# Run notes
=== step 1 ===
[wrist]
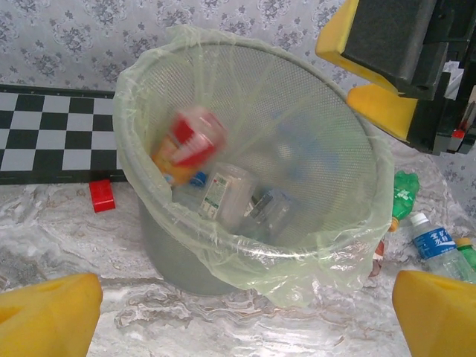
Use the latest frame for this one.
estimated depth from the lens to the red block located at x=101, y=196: 471 millimetres
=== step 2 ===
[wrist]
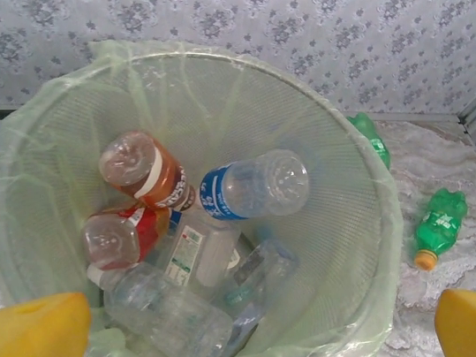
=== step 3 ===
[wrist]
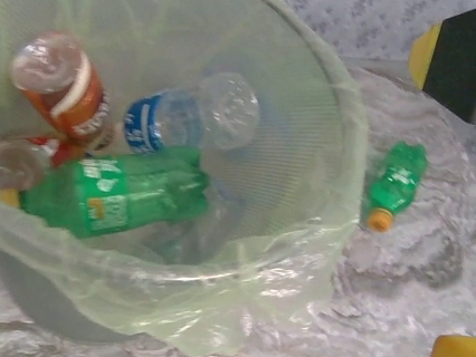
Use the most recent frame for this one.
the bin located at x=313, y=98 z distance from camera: 326 millimetres
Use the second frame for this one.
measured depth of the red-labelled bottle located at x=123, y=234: 337 millimetres
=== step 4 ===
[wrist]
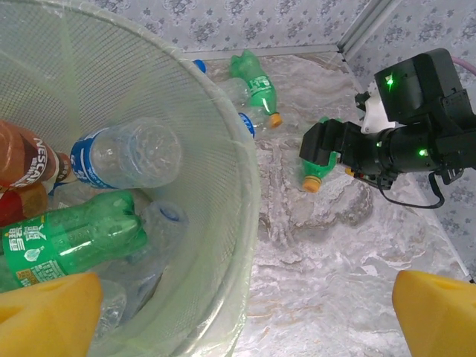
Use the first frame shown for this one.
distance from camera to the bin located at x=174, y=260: 436 millimetres
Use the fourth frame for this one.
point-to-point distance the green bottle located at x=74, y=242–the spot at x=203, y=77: 168 millimetres
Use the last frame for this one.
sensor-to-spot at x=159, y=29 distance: 535 millimetres
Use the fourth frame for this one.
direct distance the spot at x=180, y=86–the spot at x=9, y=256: 181 millimetres
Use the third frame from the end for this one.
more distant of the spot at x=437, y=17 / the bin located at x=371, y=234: The spot at x=437, y=17
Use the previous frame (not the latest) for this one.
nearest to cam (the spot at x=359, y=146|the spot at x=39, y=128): The spot at x=359, y=146
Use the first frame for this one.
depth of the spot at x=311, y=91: 368 millimetres
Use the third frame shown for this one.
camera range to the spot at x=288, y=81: 345 millimetres
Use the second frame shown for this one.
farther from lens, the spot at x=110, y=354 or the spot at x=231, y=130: The spot at x=231, y=130
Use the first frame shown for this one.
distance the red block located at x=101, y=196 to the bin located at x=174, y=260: 162 millimetres
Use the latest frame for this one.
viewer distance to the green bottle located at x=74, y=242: 237 millimetres
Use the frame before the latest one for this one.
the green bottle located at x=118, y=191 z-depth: 314 millimetres
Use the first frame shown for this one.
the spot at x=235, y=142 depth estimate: 474 millimetres
